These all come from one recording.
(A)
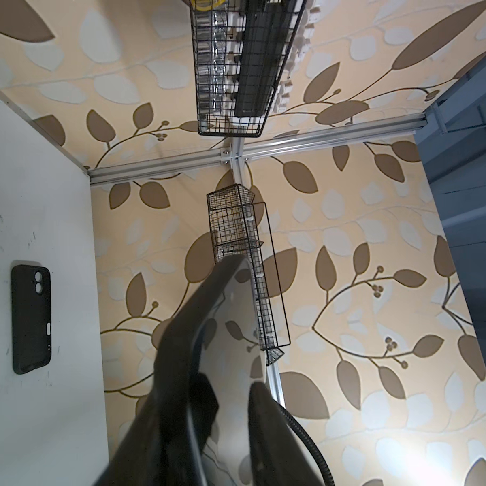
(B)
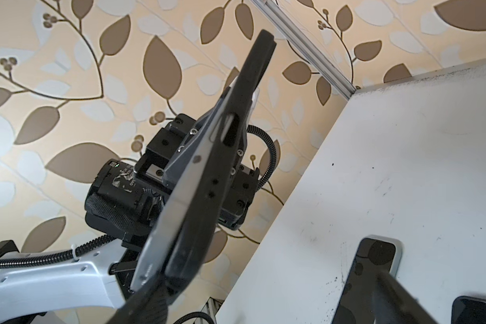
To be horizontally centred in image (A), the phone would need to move right.
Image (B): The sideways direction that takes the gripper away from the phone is left.
